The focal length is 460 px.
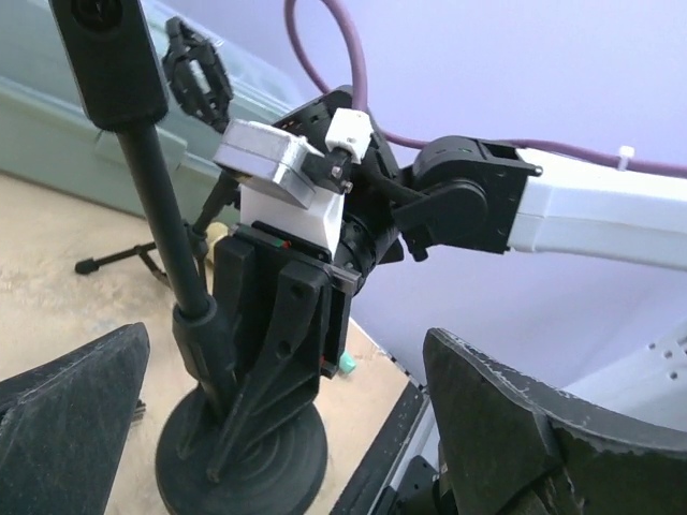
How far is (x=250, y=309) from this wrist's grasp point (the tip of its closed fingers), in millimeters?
108

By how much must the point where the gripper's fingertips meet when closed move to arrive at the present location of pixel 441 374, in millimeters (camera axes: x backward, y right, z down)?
(18, 46, 7)

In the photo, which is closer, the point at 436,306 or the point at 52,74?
the point at 52,74

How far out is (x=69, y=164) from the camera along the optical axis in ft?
1.65

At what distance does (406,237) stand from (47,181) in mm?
449

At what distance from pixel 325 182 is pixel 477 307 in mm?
545

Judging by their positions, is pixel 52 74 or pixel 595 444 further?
pixel 52 74

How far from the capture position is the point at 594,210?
28.8cm

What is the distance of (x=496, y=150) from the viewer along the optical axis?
30.5 cm

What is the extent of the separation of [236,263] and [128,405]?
0.12 metres

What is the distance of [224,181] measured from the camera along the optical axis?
17.68 inches

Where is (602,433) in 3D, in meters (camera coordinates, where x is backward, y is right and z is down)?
(-0.069, 0.037, 0.025)

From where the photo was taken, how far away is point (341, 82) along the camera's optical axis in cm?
70.6

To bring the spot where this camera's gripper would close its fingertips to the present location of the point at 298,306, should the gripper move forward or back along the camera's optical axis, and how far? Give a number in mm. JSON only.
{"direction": "forward", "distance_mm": 83}

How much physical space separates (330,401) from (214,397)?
1.169ft

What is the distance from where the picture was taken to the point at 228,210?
61.2cm

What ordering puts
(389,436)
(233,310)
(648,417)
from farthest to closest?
(389,436), (648,417), (233,310)

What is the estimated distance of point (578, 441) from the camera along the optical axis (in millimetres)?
68

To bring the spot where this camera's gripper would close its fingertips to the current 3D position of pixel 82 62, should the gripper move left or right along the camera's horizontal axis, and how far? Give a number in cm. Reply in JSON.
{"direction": "left", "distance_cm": 4.5}

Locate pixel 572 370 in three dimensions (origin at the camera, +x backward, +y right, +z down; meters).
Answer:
(-0.673, 0.320, 0.159)

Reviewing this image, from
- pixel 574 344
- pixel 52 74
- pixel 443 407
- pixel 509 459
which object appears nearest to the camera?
pixel 509 459

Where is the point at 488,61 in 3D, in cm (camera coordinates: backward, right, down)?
(-62.1, 18.9, -25.7)

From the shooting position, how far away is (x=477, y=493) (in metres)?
0.10

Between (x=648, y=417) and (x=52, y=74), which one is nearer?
(x=648, y=417)

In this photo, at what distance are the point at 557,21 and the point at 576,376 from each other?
0.47 m

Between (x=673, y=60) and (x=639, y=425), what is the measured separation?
622 millimetres

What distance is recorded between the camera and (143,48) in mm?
111
